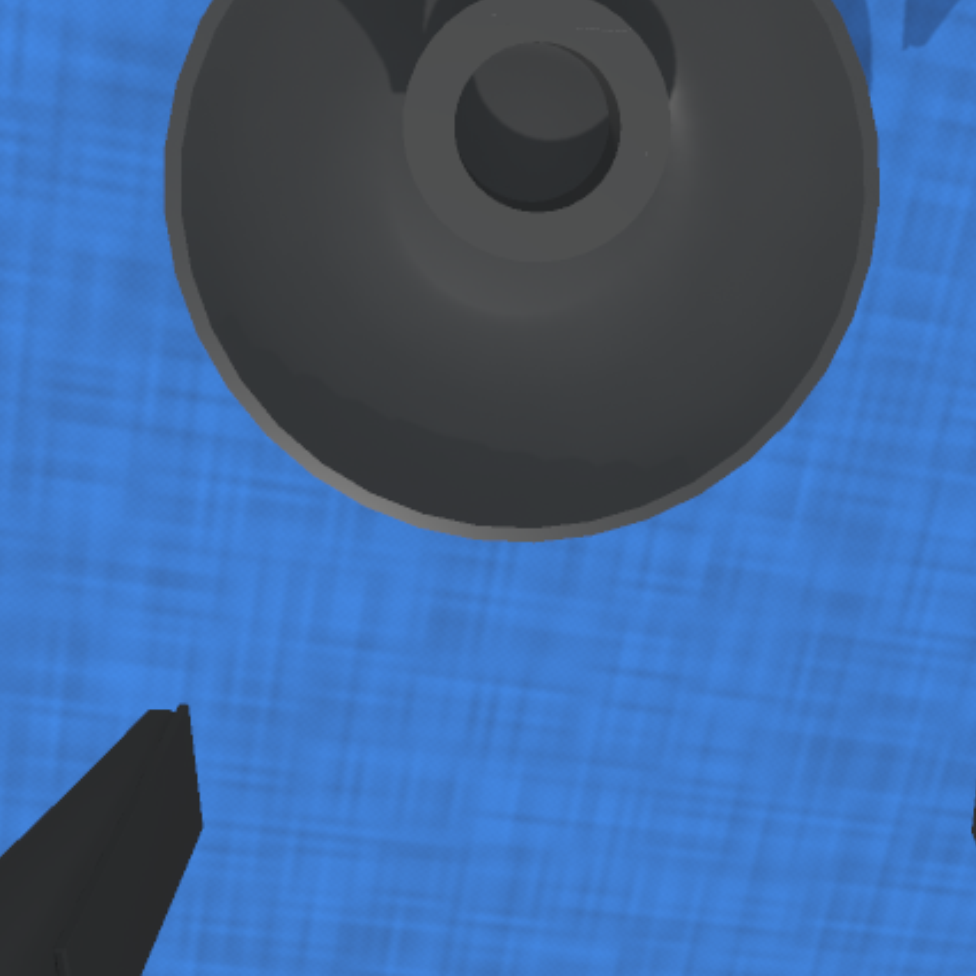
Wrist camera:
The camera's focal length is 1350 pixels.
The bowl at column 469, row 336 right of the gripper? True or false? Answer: false
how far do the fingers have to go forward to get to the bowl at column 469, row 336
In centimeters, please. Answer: 14.4 cm
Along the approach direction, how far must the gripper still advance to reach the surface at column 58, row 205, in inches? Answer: 5.6 in
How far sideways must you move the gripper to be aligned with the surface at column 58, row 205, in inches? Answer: 4.3 in to the left
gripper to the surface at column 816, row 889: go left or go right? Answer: right
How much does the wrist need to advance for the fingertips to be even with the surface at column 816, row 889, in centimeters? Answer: 14.3 cm
